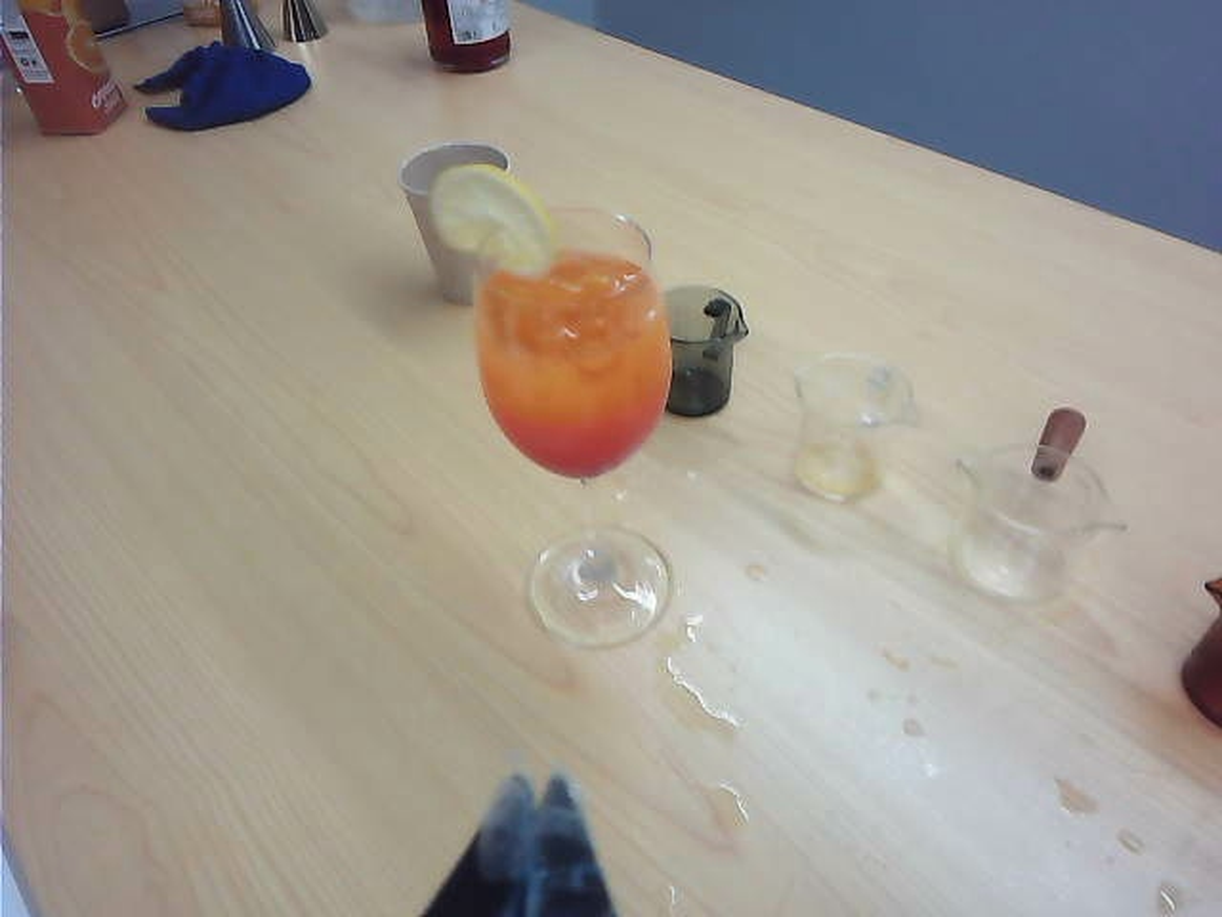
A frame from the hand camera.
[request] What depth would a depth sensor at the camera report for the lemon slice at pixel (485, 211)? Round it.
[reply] It's about 32 cm away.
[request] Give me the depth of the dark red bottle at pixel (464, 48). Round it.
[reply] The camera is 92 cm from the dark red bottle at pixel (464, 48).
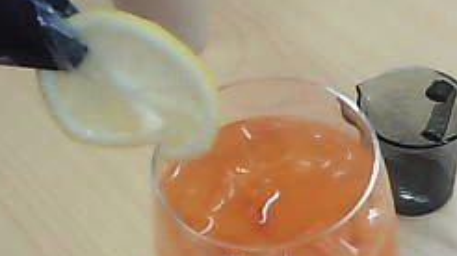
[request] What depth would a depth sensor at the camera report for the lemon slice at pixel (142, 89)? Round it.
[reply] It's about 23 cm away.
